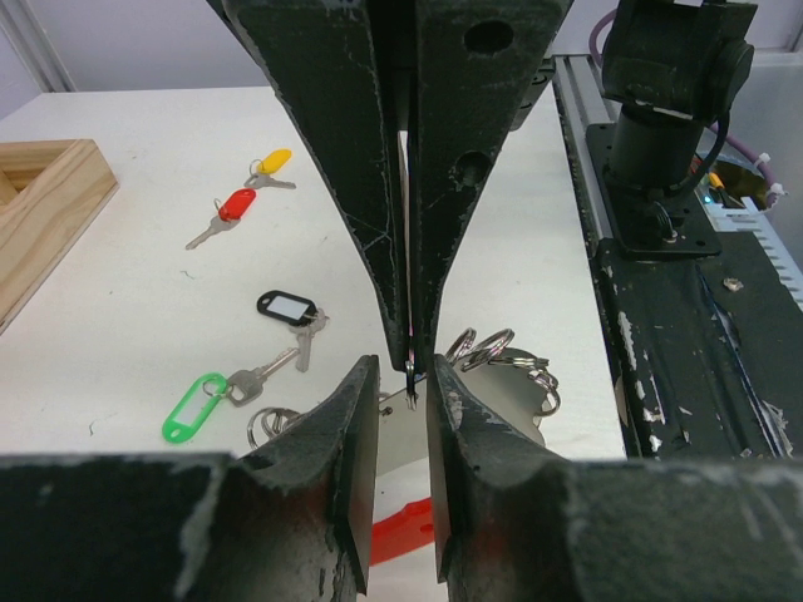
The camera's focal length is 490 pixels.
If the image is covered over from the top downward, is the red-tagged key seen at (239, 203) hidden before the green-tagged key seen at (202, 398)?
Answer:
yes
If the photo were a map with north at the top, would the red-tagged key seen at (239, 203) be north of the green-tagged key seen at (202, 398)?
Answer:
yes
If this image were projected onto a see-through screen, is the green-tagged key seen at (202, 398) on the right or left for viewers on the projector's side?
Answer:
left
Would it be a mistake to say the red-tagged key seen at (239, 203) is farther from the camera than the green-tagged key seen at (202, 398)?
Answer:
no
